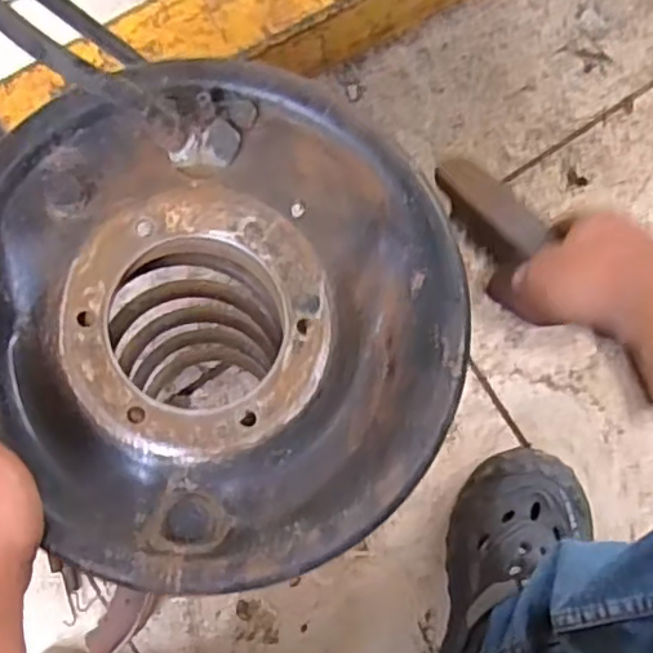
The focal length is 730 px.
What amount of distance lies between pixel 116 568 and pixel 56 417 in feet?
0.293

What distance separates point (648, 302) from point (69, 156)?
30.3 centimetres

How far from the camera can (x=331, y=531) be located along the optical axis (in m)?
0.347

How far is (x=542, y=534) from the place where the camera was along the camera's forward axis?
0.603 meters

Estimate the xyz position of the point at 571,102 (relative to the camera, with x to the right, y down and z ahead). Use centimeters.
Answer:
(20.4, -18.1, 74.2)

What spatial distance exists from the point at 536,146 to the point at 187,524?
0.513 meters

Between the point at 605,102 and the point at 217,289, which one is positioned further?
the point at 605,102

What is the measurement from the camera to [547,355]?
2.280 ft

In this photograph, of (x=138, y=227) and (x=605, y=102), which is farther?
(x=605, y=102)

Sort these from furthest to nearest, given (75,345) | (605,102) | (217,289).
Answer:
(605,102) → (217,289) → (75,345)

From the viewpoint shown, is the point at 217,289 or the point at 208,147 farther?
the point at 217,289

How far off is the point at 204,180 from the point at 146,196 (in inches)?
1.24

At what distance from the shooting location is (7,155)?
0.384 m

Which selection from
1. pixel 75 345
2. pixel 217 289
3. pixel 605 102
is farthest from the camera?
pixel 605 102

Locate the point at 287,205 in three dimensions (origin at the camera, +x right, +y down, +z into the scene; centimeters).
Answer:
(-2.4, -5.8, 40.4)

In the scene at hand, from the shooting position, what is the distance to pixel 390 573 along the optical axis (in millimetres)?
646

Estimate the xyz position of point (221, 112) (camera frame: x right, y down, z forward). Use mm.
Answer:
(-58, -105, 408)

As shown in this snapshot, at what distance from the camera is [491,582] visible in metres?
0.578

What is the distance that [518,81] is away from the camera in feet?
2.437

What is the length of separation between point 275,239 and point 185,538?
0.532 feet

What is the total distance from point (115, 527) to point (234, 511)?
6.1 centimetres

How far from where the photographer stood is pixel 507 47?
0.746 m

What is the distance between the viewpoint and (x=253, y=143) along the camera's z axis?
1.351ft
